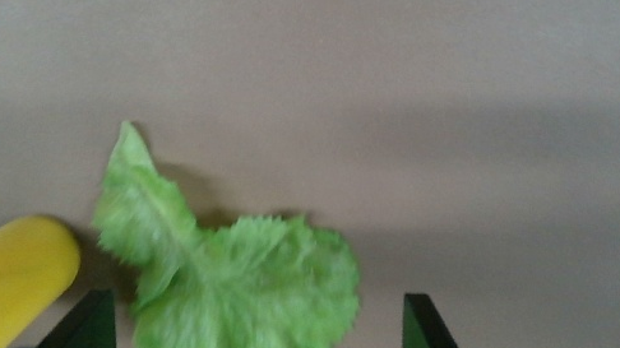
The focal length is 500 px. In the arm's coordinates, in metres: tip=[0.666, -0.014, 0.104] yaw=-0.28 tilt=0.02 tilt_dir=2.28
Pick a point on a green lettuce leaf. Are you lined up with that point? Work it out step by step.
Green lettuce leaf: pixel (245, 306)
Where the gripper would land: (274, 226)
Error right in the picture ≈ -0.017 m
Error up in the picture ≈ -0.047 m
Picture right, in the arm's axes = (cos(yaw), sin(yaw)) = (cos(-0.28), sin(-0.28)) = (0.961, -0.276)
Picture up, in the arm's axes = (-sin(yaw), cos(yaw)) = (0.276, 0.961)
Move = error right * picture right + error up * picture up = -0.017 * (0.961, -0.276) + (-0.047) * (0.276, 0.961) = (-0.029, -0.040) m
New position = tip + move = (0.666, -0.014) + (-0.029, -0.040) = (0.637, -0.054) m
Length of the move = sqrt((-0.029)^2 + (-0.040)^2) = 0.049 m
Lined up (within 0.02 m)? 0.049 >= 0.02, so no
